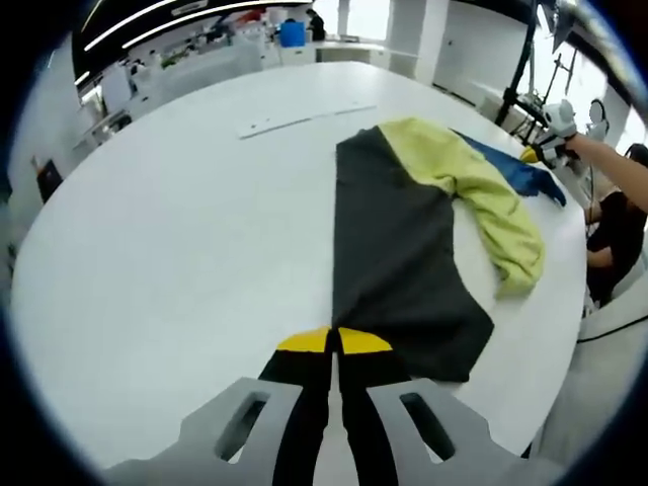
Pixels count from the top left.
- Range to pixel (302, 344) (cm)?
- roughly 9.1 centimeters
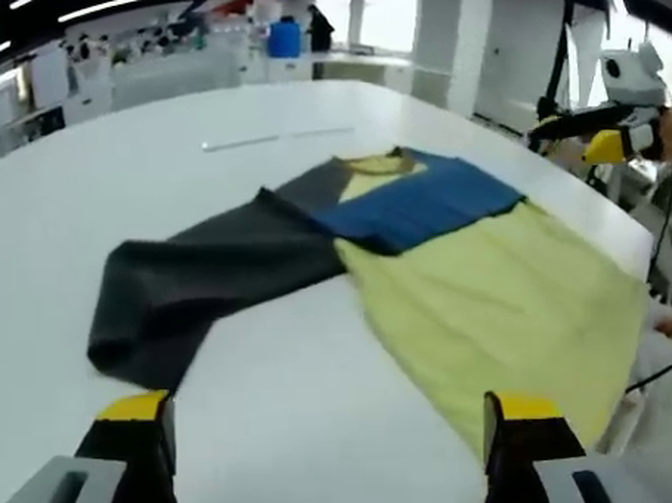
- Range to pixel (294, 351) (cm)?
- roughly 19.5 centimeters
